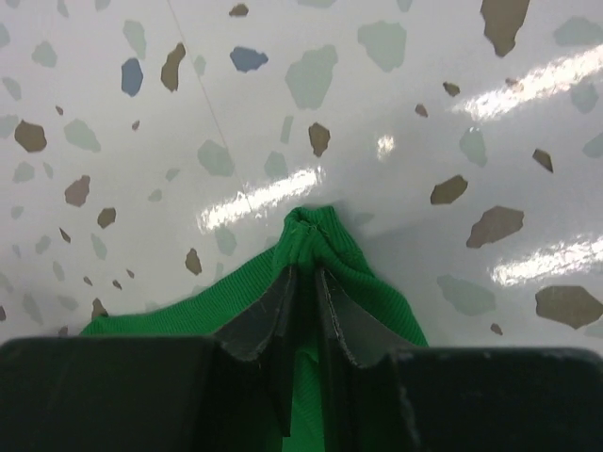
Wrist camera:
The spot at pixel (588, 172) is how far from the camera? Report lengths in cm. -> 12.0 cm
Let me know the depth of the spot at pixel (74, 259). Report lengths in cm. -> 19.5 cm
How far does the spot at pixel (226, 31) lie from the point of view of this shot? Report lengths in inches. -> 5.7 in
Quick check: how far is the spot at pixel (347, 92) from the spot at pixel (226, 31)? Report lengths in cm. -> 5.5 cm
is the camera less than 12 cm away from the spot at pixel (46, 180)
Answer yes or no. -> no
